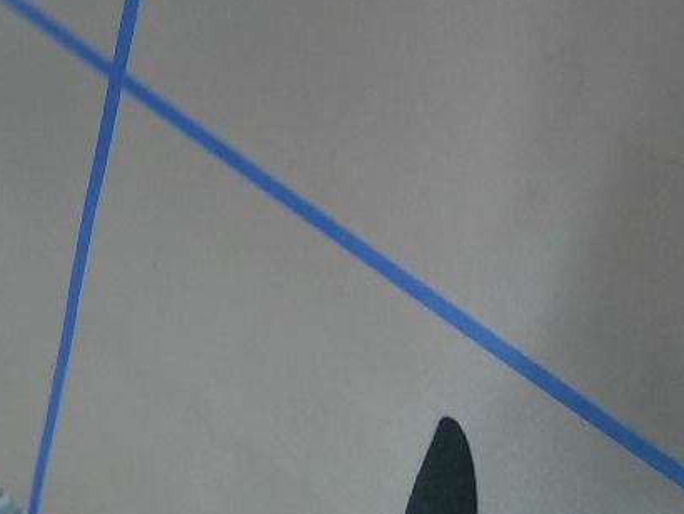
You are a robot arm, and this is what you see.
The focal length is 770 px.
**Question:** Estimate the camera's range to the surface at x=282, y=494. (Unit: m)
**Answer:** Somewhere near 0.474 m.

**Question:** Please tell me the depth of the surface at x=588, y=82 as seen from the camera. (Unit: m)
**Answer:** Looks like 0.296 m.

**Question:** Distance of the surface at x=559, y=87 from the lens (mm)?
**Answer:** Looks like 302 mm.

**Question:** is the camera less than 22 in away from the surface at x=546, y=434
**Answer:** yep

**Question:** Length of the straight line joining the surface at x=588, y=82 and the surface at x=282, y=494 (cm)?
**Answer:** Approximately 30.8 cm.

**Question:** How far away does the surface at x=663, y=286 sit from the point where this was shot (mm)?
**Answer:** I'd estimate 303 mm.

